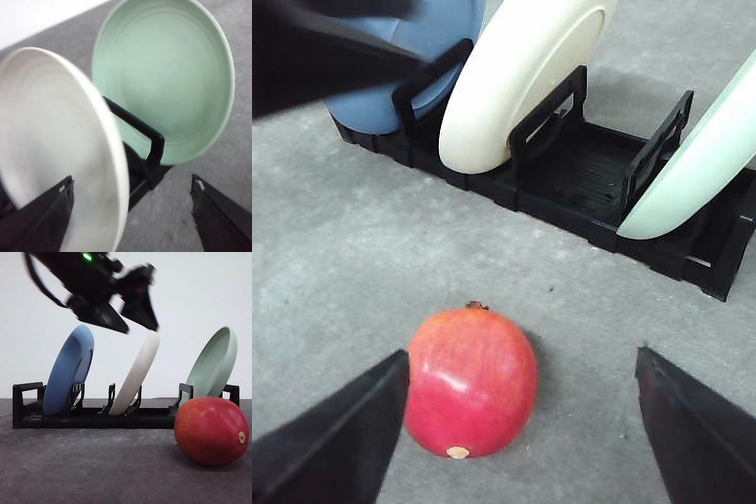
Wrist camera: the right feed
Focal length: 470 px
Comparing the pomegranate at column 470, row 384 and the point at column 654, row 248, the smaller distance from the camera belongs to the pomegranate at column 470, row 384.
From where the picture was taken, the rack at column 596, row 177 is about 405 mm away.
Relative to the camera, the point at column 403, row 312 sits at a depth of 351 mm.
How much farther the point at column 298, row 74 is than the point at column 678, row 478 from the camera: 112 mm.
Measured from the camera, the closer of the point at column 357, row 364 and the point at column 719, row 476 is the point at column 719, row 476.
